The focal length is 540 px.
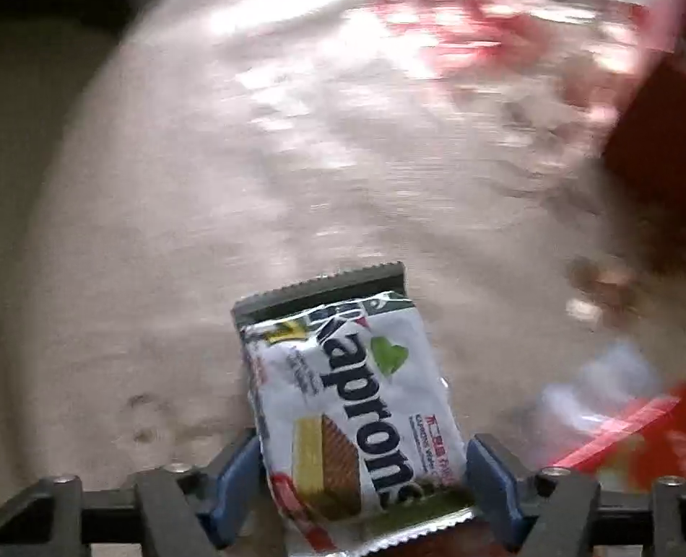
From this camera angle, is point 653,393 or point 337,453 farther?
point 653,393

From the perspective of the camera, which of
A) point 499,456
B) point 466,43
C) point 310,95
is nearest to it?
point 499,456

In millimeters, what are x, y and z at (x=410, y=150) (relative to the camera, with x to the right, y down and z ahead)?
(26, -51, 206)

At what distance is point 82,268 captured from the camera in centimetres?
17.6

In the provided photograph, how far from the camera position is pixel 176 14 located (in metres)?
0.231

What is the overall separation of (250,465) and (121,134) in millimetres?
147

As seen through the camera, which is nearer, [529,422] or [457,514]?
[457,514]

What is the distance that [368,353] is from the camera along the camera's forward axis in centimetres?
13.6

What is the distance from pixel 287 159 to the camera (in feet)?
0.656

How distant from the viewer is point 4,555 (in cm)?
6.0

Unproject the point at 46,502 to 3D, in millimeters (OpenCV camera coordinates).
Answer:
(-54, 39, 79)

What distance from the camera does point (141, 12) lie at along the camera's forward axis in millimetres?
441

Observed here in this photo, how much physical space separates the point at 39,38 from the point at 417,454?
56.5 cm

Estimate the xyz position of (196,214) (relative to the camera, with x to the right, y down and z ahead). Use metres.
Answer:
(-0.052, -0.023, 0.188)

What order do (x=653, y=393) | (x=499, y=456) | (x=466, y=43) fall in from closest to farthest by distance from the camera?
(x=499, y=456) < (x=653, y=393) < (x=466, y=43)

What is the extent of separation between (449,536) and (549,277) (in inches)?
3.99

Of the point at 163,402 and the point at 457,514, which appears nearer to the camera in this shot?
the point at 457,514

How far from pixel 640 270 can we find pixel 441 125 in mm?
101

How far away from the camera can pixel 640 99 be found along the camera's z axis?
17.6 centimetres

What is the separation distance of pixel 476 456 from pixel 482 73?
18.0 cm

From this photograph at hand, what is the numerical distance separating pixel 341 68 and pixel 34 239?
14.5 centimetres

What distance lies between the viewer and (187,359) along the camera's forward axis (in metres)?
0.166

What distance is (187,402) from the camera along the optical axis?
0.160 m
